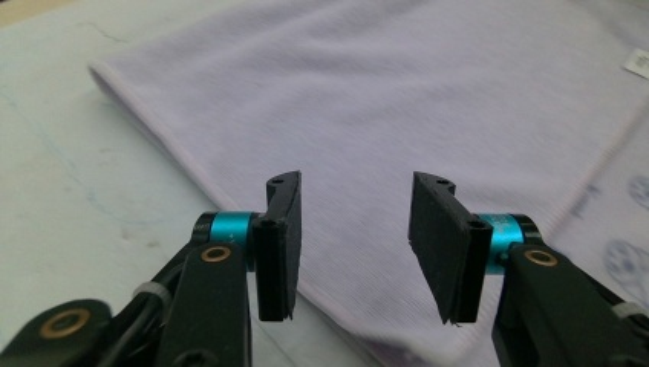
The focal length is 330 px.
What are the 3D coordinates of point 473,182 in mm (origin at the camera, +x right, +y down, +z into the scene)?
(79, 0, 177)

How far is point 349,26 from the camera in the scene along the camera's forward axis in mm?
247

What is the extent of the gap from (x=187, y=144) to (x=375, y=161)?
0.338ft

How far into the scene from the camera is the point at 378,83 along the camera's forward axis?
21.5cm

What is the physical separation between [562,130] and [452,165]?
0.08 metres

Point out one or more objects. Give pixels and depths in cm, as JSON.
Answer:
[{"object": "towel", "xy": [368, 115], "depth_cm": 19.9}]

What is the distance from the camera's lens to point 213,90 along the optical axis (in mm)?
204

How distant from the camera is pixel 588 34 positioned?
0.26 m

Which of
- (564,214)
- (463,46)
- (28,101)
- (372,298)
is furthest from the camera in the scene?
(463,46)

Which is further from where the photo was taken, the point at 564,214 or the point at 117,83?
the point at 117,83

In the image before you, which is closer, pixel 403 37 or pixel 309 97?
pixel 309 97

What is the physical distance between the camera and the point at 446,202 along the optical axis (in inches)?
3.29

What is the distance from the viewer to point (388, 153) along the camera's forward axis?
0.18 metres

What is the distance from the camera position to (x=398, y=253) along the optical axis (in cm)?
15.4

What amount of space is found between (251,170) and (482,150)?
13.0cm

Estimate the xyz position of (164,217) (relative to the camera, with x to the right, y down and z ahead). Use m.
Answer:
(-0.076, 0.016, 0.157)

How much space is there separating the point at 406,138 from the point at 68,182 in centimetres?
17.9

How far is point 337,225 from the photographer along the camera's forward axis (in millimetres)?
160
